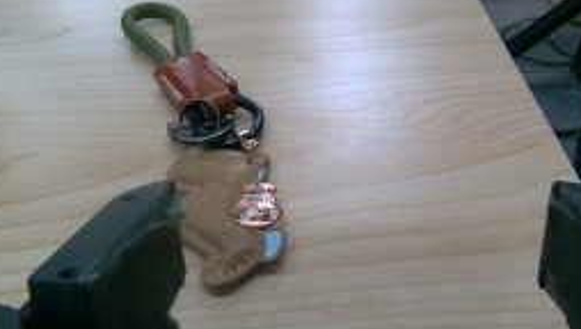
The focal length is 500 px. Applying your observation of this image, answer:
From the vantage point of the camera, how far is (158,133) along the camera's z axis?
0.20 metres

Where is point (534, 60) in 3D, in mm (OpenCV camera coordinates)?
(706, -302, 1405)

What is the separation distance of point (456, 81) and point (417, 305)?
115 millimetres

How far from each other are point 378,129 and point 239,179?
0.194ft

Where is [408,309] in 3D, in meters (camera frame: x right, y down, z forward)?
(0.032, 0.040, 0.134)

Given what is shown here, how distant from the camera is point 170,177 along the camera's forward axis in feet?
0.57

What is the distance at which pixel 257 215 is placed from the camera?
15.6 centimetres

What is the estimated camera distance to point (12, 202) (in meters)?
0.17

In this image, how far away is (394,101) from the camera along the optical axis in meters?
0.20

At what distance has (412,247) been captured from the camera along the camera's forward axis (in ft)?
0.49

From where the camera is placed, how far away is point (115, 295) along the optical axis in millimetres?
70

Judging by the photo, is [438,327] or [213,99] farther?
[213,99]

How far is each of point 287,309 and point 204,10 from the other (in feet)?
0.62

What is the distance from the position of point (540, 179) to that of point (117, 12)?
0.741ft

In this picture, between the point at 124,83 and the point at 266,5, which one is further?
the point at 266,5

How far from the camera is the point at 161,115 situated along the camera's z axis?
0.20 m

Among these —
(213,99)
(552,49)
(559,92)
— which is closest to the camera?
(213,99)

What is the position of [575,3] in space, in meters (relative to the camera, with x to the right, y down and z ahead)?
(0.710, -0.403, 1.205)

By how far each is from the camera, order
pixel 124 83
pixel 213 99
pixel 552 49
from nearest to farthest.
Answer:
pixel 213 99
pixel 124 83
pixel 552 49

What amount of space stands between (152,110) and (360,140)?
0.282ft

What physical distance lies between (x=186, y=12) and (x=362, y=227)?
171 millimetres

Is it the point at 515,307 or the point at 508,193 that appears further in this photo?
the point at 508,193

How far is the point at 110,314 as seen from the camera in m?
0.07
